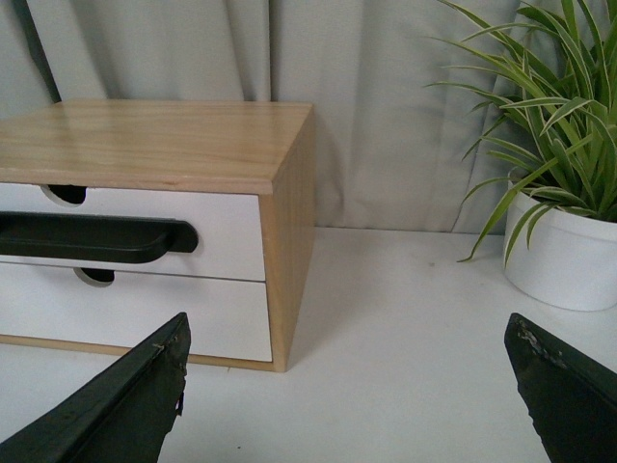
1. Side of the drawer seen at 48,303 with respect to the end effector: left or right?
Left
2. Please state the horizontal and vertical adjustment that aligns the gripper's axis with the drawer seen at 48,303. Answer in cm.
26.6 centimetres to the left, then 17.6 centimetres down
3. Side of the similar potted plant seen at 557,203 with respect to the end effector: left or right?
Right
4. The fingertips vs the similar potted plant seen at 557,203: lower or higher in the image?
Lower
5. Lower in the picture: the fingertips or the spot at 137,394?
The spot at 137,394
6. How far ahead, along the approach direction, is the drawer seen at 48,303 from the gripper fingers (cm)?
~21.5 centimetres
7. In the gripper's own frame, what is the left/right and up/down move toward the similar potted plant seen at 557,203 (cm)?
26.3 centimetres to the right, then 10.7 centimetres down
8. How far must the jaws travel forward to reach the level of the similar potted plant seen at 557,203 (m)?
~0.304 metres
